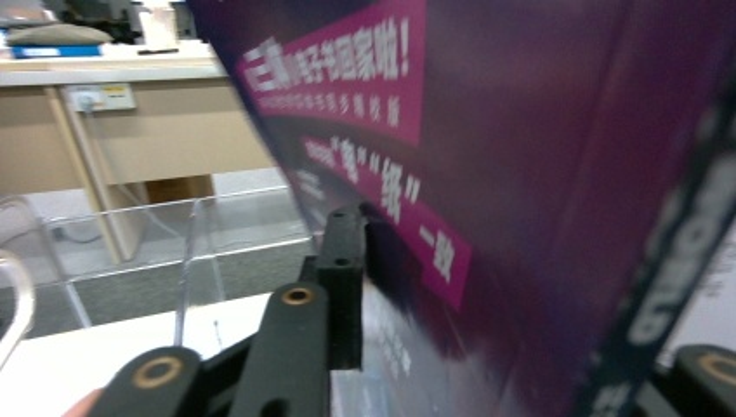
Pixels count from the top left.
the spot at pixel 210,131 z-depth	1.335 m
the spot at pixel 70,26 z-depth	1.266 m
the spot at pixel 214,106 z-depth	1.300 m
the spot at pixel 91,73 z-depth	1.145 m
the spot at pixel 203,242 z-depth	0.225 m
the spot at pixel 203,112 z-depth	1.298 m
